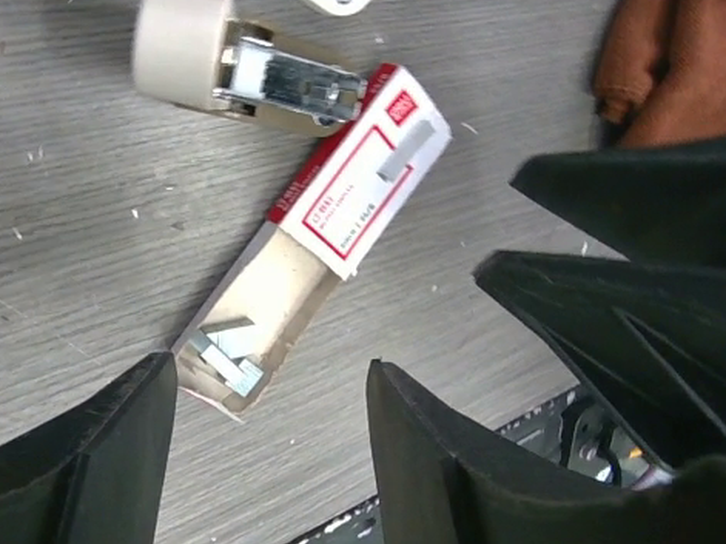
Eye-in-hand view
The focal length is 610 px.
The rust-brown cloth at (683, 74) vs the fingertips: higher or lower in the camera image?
The rust-brown cloth at (683, 74) is higher in the camera image.
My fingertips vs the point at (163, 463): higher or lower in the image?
In the image, the fingertips appear higher than the point at (163, 463).
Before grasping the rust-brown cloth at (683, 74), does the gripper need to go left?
no
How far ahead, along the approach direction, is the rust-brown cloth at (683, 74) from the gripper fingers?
Estimated 16 cm.
